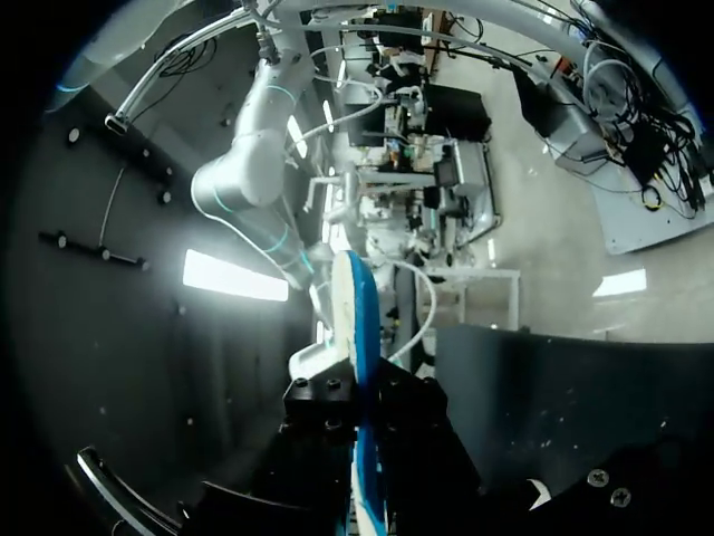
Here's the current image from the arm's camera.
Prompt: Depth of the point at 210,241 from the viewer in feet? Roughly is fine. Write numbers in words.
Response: nine feet

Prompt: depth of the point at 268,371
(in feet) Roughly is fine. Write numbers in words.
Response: fourteen feet

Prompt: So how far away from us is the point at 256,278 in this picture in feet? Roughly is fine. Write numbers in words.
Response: nine feet

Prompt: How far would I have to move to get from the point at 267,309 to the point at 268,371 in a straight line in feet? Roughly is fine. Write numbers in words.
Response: four feet

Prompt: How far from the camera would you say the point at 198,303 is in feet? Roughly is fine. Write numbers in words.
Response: eight feet

